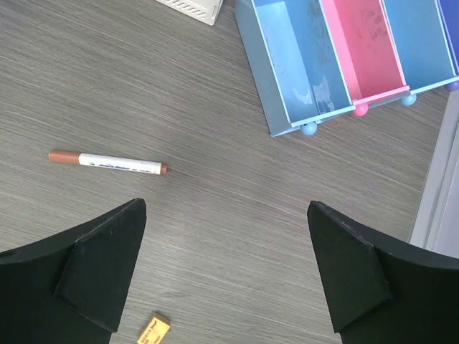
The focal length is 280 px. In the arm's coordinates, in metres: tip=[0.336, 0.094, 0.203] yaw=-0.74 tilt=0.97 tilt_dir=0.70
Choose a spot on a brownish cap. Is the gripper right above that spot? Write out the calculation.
Brownish cap: at (64, 156)
Going straight down, the gripper lands at: (196, 199)
Error right in the image ≈ -0.142 m
Error up in the image ≈ 0.044 m
Image right, in the arm's axes = (cos(yaw), sin(yaw)) = (cos(-0.74), sin(-0.74)) = (0.738, -0.674)
Image up, in the arm's axes = (-sin(yaw), cos(yaw)) = (0.674, 0.738)
Move = error right · image right + error up · image up = -0.142 · (0.738, -0.674) + 0.044 · (0.674, 0.738) = (-0.075, 0.128) m
Target = tip + move = (0.336, 0.094) + (-0.075, 0.128) = (0.261, 0.222) m
Distance to move = √((-0.075)² + 0.128²) = 0.148 m
Lined up (within 0.02 m)? 0.148 ≥ 0.02, so no
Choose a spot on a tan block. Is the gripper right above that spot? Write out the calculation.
Tan block: at (154, 330)
Going straight down, the gripper lands at: (196, 199)
Error right in the image ≈ -0.044 m
Error up in the image ≈ -0.145 m
Image right, in the arm's axes = (cos(yaw), sin(yaw)) = (cos(-0.74), sin(-0.74)) = (0.738, -0.674)
Image up, in the arm's axes = (-sin(yaw), cos(yaw)) = (0.674, 0.738)
Move = error right · image right + error up · image up = -0.044 · (0.738, -0.674) + (-0.145) · (0.674, 0.738) = (-0.130, -0.077) m
Target = tip + move = (0.336, 0.094) + (-0.130, -0.077) = (0.206, 0.017) m
Distance to move = √((-0.130)² + (-0.077)²) = 0.151 m
Lined up (within 0.02 m)? 0.151 ≥ 0.02, so no
